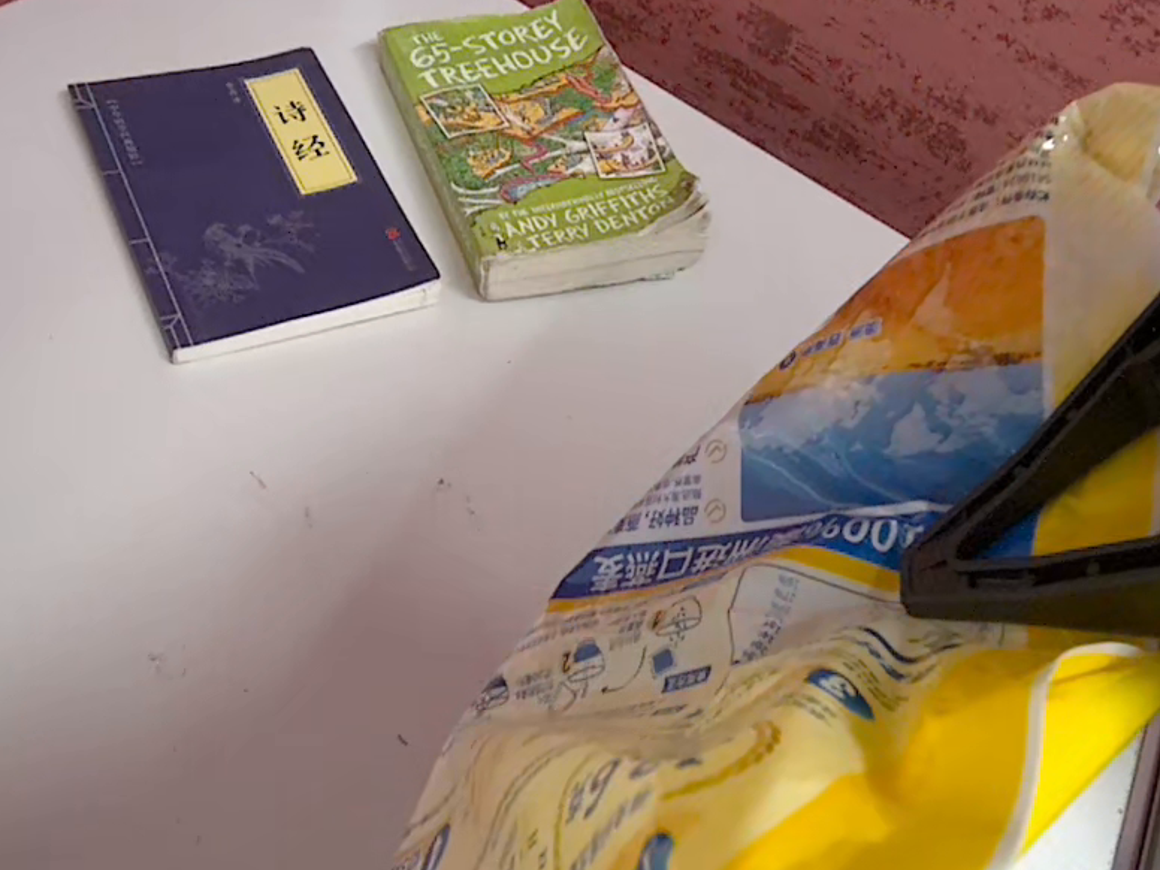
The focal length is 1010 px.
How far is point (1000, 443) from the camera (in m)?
0.222
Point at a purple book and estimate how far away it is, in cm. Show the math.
Pixel: (274, 242)
Edge pixels: (128, 240), (368, 149)
Span in the image = √((368 - 128)² + (240 - 149)²) = 257 px
Actual span ≈ 13.0 cm
Depth = focal length × actual span / span in the image = 1010 × 13.0 / 257 = 51.1 cm
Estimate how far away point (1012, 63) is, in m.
0.628
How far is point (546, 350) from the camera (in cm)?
51.7
